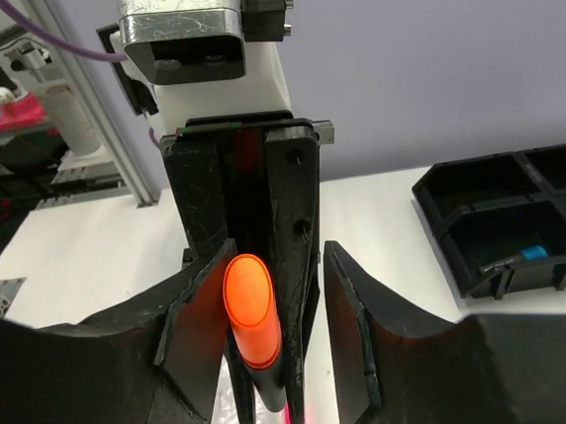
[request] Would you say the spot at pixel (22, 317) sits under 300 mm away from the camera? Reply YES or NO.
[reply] NO
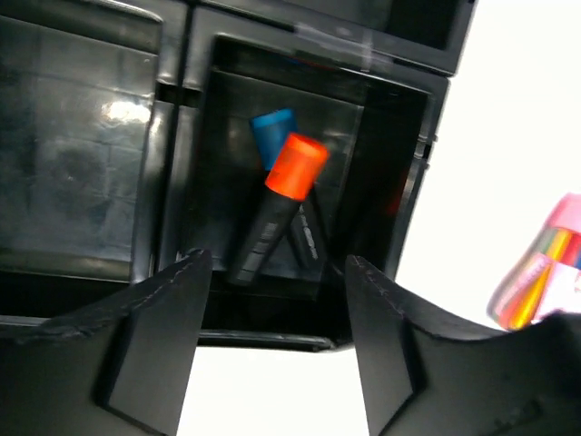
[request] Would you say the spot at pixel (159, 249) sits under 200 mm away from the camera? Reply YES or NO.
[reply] YES
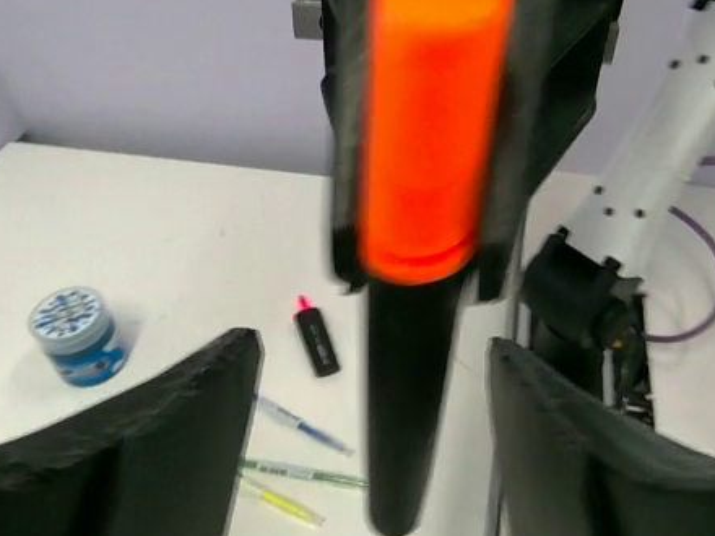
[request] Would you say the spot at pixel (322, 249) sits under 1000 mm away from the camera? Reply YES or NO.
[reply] YES
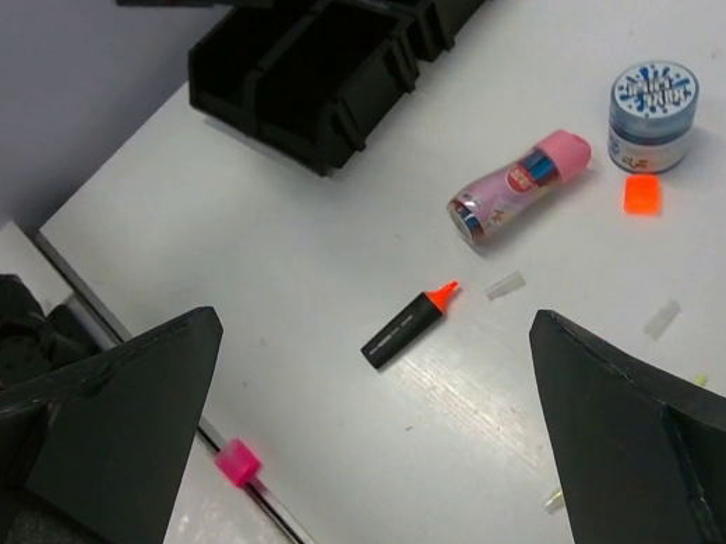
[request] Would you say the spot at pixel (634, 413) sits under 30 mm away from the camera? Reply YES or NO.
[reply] NO
